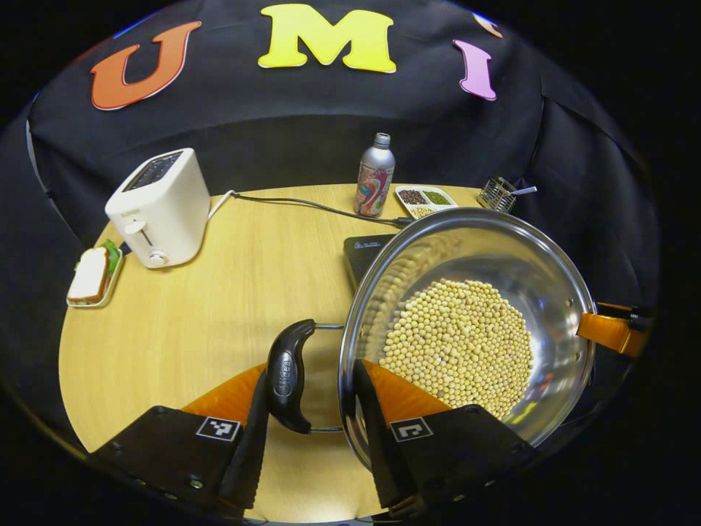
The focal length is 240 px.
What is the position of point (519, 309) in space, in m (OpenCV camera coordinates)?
(0.199, 0.059, 0.216)

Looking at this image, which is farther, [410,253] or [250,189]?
[250,189]

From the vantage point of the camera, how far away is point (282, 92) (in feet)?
1.015

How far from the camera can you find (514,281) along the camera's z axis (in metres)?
0.218

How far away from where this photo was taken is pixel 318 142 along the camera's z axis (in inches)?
16.40

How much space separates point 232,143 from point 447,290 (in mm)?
460

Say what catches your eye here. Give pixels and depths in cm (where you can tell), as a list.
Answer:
- pot (466, 329): 20.2 cm
- round wooden table (207, 306): 21.6 cm
- toaster (161, 209): 20.0 cm
- bottle (374, 179)

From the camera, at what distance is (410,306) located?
0.213 m

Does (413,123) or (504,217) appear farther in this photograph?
(413,123)

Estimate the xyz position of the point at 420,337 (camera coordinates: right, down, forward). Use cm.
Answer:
(6.6, 7.6, 19.6)

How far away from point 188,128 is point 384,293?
0.472 metres

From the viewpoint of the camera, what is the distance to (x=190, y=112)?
27.0 centimetres

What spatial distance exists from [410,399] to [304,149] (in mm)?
487

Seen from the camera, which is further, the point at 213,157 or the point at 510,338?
the point at 213,157

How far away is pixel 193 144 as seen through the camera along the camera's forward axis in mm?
323

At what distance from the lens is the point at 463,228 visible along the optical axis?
193 mm

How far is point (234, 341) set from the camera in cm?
19.8

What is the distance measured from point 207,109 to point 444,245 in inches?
18.37
